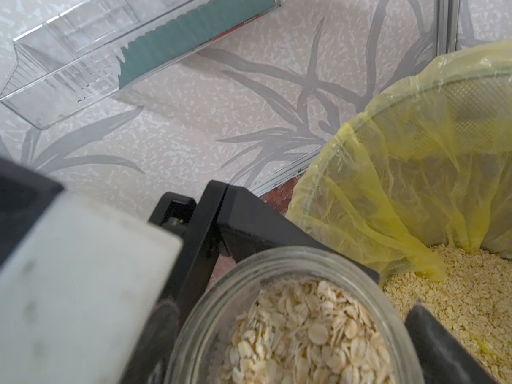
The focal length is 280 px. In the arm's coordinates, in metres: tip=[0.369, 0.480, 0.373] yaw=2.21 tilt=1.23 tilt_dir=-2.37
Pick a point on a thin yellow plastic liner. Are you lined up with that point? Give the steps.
Thin yellow plastic liner: pixel (463, 171)
Spot straight below the gripper: (290, 317)
Error right in the image ≈ 0.121 m
Error up in the image ≈ 0.157 m
Image right, in the arm's axes = (cos(yaw), sin(yaw)) = (cos(2.21), sin(2.21)) = (-0.597, 0.803)
Image up, in the arm's axes = (-sin(yaw), cos(yaw)) = (-0.803, -0.597)
Move = error right * image right + error up * image up = 0.121 * (-0.597, 0.803) + 0.157 * (-0.803, -0.597) = (-0.198, 0.003) m
New position = tip + move = (0.369, 0.480) + (-0.198, 0.003) = (0.171, 0.483) m
Length of the move = sqrt((-0.198)^2 + 0.003^2) = 0.198 m
Lined up (within 0.02 m)? 0.198 >= 0.02, so no
